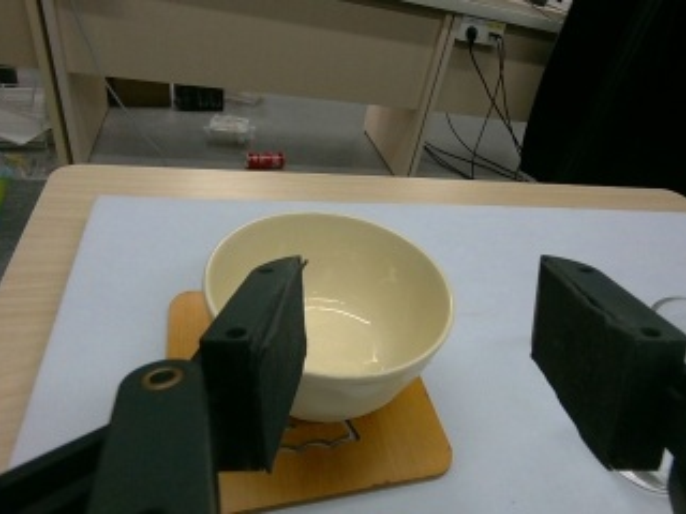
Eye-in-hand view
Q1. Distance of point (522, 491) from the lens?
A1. ~22.8 centimeters

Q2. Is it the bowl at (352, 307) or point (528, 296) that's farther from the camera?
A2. point (528, 296)

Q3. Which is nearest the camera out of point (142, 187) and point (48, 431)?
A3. point (48, 431)

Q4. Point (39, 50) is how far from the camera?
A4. ~136.2 centimeters

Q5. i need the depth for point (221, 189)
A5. ~44.8 centimeters

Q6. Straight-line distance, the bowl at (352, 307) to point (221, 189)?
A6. ~22.0 centimeters

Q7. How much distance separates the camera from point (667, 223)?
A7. ~51.4 centimeters

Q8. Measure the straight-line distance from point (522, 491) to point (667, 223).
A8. ~43.8 centimeters

